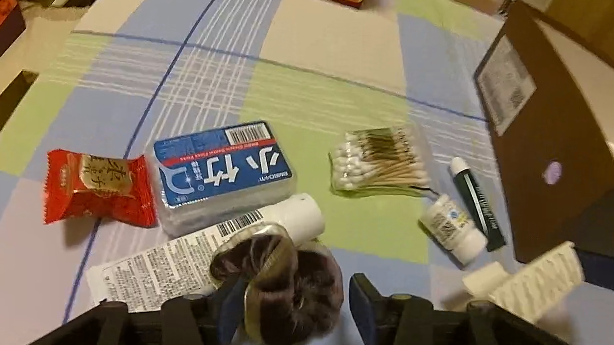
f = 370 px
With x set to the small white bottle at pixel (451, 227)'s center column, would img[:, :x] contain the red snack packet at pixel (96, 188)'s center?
yes
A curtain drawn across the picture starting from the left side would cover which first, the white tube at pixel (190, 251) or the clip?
the white tube
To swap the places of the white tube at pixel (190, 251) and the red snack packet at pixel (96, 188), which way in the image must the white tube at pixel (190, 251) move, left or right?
left
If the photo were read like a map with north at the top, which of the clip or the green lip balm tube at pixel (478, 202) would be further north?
the green lip balm tube
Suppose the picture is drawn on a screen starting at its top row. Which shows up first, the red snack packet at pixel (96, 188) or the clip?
the red snack packet
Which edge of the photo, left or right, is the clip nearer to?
right
